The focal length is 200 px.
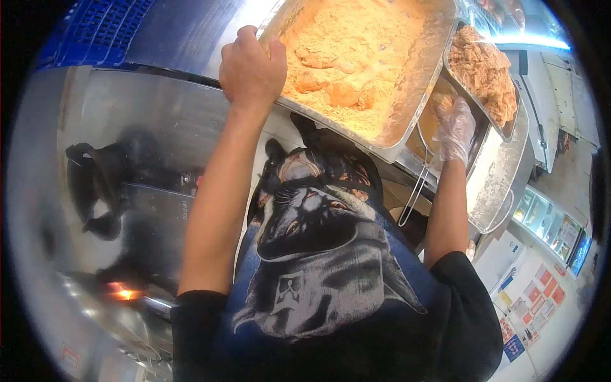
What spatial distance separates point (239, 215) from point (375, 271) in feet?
0.683

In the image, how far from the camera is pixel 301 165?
364 millimetres

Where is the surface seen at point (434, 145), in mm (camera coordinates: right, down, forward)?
(288, -114, 356)

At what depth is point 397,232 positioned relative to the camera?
257 millimetres

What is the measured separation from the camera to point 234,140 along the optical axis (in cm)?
24.0

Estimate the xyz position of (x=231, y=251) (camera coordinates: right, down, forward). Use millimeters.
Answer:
(-105, 79, 257)

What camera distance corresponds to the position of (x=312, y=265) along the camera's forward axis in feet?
0.487

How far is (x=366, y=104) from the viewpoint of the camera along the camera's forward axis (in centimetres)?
38.9

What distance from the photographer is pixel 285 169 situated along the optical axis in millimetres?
372

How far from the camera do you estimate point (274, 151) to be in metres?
1.253

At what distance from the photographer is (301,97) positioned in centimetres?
34.8

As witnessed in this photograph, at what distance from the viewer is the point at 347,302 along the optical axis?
3.90 inches

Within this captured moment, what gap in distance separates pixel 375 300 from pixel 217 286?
19.5 cm

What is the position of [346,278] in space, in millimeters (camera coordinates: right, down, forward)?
(26, 54, 118)
